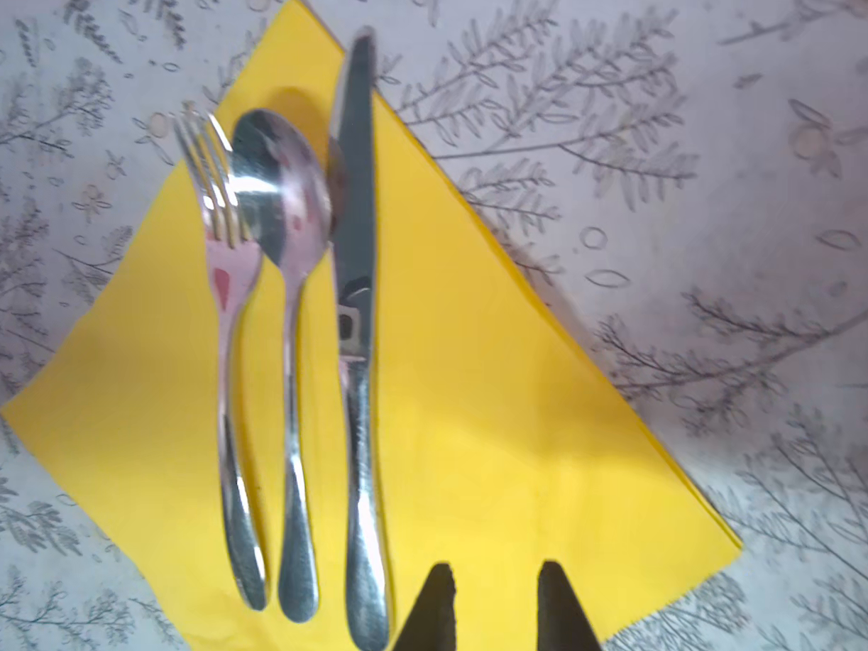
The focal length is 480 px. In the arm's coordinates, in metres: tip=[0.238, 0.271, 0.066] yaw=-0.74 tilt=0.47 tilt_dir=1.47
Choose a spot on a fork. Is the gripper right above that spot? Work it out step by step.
Fork: pixel (231, 247)
Where the gripper would land: (541, 484)
Gap right in the picture: about -0.107 m
Gap up in the picture: about 0.067 m
Picture right, in the arm's axes = (cos(yaw), sin(yaw)) = (cos(-0.74), sin(-0.74)) = (0.738, -0.674)
Picture up, in the arm's axes = (-sin(yaw), cos(yaw)) = (0.674, 0.738)
Move = gap right * picture right + gap up * picture up = -0.107 * (0.738, -0.674) + 0.067 * (0.674, 0.738) = (-0.034, 0.122) m
Goal = tip + move = (0.238, 0.271) + (-0.034, 0.122) = (0.204, 0.393) m
Length of the move = sqrt((-0.034)^2 + 0.122^2) = 0.127 m
Lined up (within 0.02 m)? 0.127 >= 0.02, so no
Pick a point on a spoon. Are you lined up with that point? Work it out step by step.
Spoon: pixel (279, 176)
Where the gripper would land: (541, 484)
Gap right in the picture: about -0.074 m
Gap up in the picture: about 0.085 m
Picture right, in the arm's axes = (cos(yaw), sin(yaw)) = (cos(-0.74), sin(-0.74)) = (0.738, -0.674)
Picture up, in the arm's axes = (-sin(yaw), cos(yaw)) = (0.674, 0.738)
Move = gap right * picture right + gap up * picture up = -0.074 * (0.738, -0.674) + 0.085 * (0.674, 0.738) = (0.003, 0.113) m
Goal = tip + move = (0.238, 0.271) + (0.003, 0.113) = (0.241, 0.384) m
Length of the move = sqrt(0.003^2 + 0.113^2) = 0.113 m
Lined up (within 0.02 m)? 0.113 >= 0.02, so no
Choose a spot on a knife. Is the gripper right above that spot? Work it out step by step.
Knife: pixel (355, 158)
Where the gripper would land: (541, 484)
Gap right in the picture: about -0.058 m
Gap up in the picture: about 0.092 m
Picture right, in the arm's axes = (cos(yaw), sin(yaw)) = (cos(-0.74), sin(-0.74)) = (0.738, -0.674)
Picture up, in the arm's axes = (-sin(yaw), cos(yaw)) = (0.674, 0.738)
Move = gap right * picture right + gap up * picture up = -0.058 * (0.738, -0.674) + 0.092 * (0.674, 0.738) = (0.019, 0.107) m
Goal = tip + move = (0.238, 0.271) + (0.019, 0.107) = (0.257, 0.378) m
Length of the move = sqrt(0.019^2 + 0.107^2) = 0.109 m
Lined up (within 0.02 m)? 0.109 >= 0.02, so no
